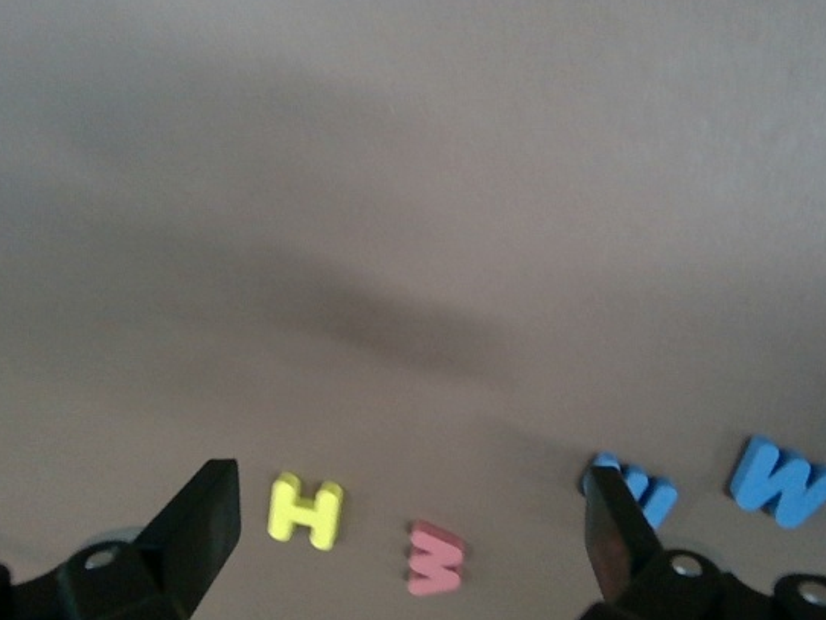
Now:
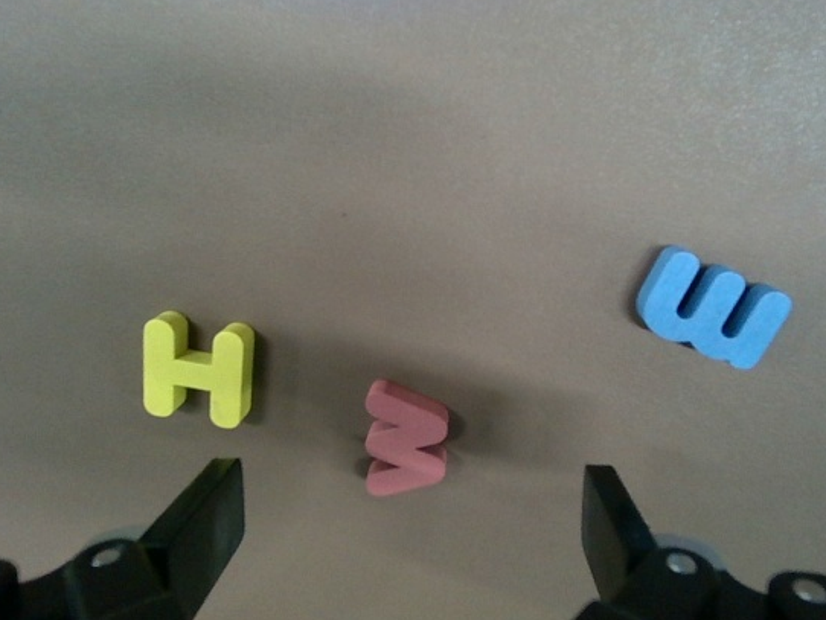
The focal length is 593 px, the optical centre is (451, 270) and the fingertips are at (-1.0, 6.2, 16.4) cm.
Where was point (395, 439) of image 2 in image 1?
[428, 560]
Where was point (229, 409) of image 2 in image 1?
[324, 538]
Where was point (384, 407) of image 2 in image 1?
[422, 540]
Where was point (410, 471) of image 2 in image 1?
[438, 580]
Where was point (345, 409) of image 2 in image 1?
[397, 540]
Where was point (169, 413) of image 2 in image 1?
[287, 539]
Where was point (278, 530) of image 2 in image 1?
[348, 614]
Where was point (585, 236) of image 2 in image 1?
[547, 444]
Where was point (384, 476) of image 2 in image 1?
[421, 582]
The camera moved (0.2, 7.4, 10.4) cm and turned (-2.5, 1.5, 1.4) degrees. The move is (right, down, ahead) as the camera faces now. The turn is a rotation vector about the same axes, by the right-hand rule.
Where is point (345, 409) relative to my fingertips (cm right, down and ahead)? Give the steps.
In image 1: (397, 540)
Lens distortion: small
With the camera's turn undone = (397, 540) rotated by (2.5, -1.5, -1.4) degrees = (389, 511)
Shift in y = 511 - 409 = 102 px
Pixels from centre = 511 - 270 = 241 px
Depth = (focal length * move down - pixels from centre * move ahead) / shift = (593 * 7.4 - 241 * 10.4) / 102 = (4388.2 - 2506.4) / 102 = 1881.8 / 102 = 18.4 cm
Right of the camera = (x - centre x) * depth / focal length = (345 - 451) * 18.4 / 593 = -3.3 cm
Down from the camera = (y - centre y) * depth / focal length = (409 - 270) * 18.4 / 593 = 4.3 cm
From the fingertips = (right, down, depth) - fingertips = (-3.3, 4.3, 18.4) - (-1.0, 6.2, 16.4) = (-2.3, -1.9, 2.0) cm
If I closed now, would that point be between the fingertips? no
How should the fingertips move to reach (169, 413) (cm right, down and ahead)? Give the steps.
In image 1: (287, 539)
Lens distortion: small
With the camera's turn undone = (287, 539) rotated by (2.5, -1.5, -1.4) degrees = (280, 514)
Shift in x = 280 - 169 = 111 px
Pixels from centre = 280 - 451 = -171 px
Depth = (focal length * move right - pixels from centre * move ahead) / shift = (593 * 0.2 - (-171) * 10.4) / 111 = (118.6 - (-1778.4)) / 111 = 1897 / 111 = 17.1 cm
Right of the camera = (x - centre x) * depth / focal length = (169 - 451) * 17.1 / 593 = -8.1 cm
Down from the camera = (y - centre y) * depth / focal length = (413 - 270) * 17.1 / 593 = 4.1 cm
From the fingertips = (right, down, depth) - fingertips = (-8.1, 4.1, 17.1) - (-1.0, 6.2, 16.4) = (-7.1, -2.1, 0.7) cm
If I closed now, would that point be between the fingertips? no
